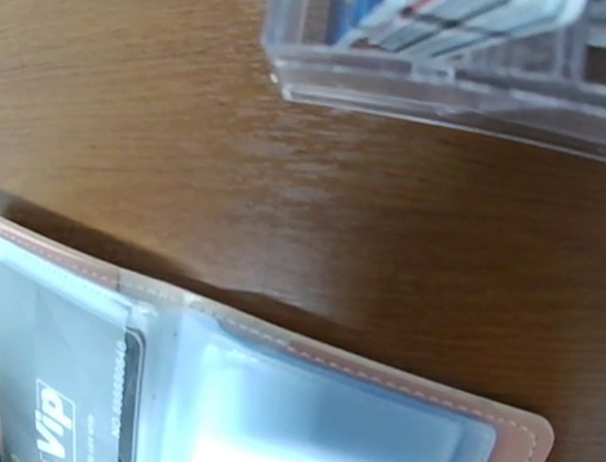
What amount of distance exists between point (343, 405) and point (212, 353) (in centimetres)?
3.1

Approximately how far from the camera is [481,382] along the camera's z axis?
104 mm

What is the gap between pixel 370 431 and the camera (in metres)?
0.109

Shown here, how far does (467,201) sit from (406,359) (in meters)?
0.035

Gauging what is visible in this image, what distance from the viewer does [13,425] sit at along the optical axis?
0.145m

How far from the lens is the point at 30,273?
0.134m

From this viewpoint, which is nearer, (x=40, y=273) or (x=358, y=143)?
(x=358, y=143)

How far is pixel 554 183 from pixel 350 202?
0.132ft

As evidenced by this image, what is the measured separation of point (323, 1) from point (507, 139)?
0.045m

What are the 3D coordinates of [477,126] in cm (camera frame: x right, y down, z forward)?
(3.2, -2.0, 9.7)

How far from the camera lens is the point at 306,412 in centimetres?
11.3

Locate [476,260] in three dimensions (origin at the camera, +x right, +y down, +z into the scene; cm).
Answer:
(3.3, 0.6, 10.1)

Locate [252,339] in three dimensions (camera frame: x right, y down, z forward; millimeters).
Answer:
(-11, 23, 116)

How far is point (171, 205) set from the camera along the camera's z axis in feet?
0.399

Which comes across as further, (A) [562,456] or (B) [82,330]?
(B) [82,330]

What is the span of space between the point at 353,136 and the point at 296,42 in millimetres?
23

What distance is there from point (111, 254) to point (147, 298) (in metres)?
0.016

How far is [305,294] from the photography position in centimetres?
11.4

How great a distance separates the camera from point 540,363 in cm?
10.0

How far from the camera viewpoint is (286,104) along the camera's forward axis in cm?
10.9
